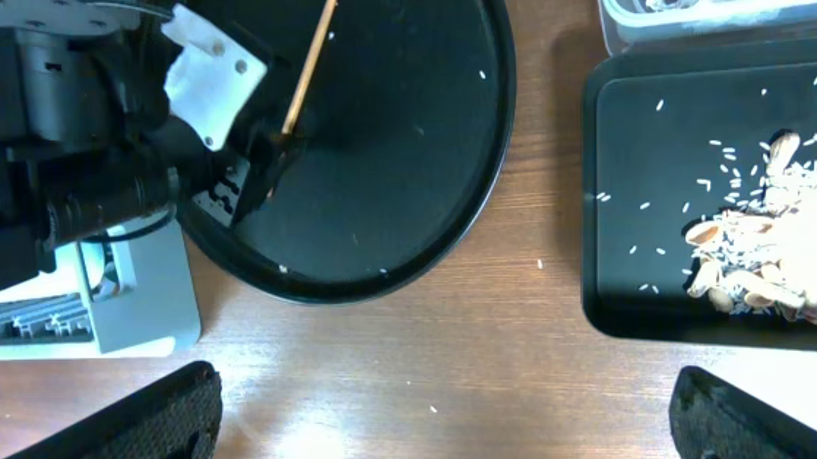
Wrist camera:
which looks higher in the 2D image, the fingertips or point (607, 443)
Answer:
The fingertips
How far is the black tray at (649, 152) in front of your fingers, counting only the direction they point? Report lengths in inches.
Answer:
~10.1 in
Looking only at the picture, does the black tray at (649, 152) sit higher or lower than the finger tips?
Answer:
Higher
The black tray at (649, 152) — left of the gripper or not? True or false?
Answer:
False
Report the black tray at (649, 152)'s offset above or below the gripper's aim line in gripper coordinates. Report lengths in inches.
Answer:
1.1 in down
